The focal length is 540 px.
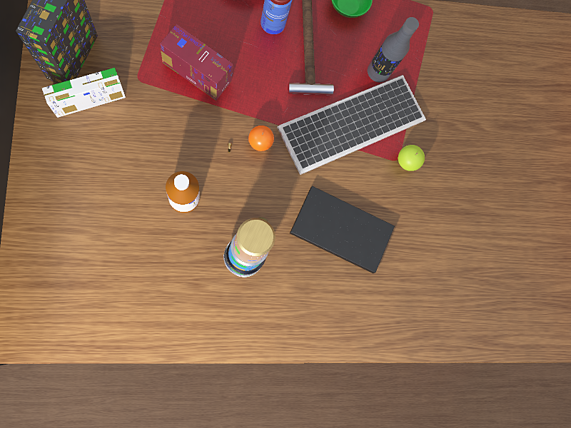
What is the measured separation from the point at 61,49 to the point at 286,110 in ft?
1.700

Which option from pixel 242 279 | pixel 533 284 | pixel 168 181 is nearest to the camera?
pixel 168 181

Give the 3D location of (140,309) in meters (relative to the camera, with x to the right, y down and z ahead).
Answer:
(-0.319, 0.210, 1.191)

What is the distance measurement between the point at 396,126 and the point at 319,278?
0.427 m

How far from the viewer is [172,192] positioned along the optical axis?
44.41 inches

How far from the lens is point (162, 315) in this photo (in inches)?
47.04

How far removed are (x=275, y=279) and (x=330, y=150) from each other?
1.110ft

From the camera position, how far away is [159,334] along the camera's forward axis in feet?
3.893

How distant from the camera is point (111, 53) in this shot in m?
1.293

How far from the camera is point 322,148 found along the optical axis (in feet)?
4.285

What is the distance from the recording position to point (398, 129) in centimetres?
134.8

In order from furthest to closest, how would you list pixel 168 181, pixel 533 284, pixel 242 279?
pixel 533 284, pixel 242 279, pixel 168 181

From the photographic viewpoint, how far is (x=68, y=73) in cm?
121.6

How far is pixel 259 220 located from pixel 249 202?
35.3 cm

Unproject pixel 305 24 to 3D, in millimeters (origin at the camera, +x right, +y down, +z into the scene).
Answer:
(49, -475, 1357)

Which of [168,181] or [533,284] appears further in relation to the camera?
[533,284]

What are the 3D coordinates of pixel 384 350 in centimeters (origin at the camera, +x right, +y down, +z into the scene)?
(22.9, 31.6, 125.2)

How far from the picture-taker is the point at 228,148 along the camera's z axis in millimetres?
1283

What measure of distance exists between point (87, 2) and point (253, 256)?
81.8 centimetres

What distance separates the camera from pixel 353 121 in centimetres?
133.4

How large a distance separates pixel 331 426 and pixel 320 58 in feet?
4.702

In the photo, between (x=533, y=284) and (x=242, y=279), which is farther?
(x=533, y=284)

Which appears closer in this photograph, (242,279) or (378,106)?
(242,279)
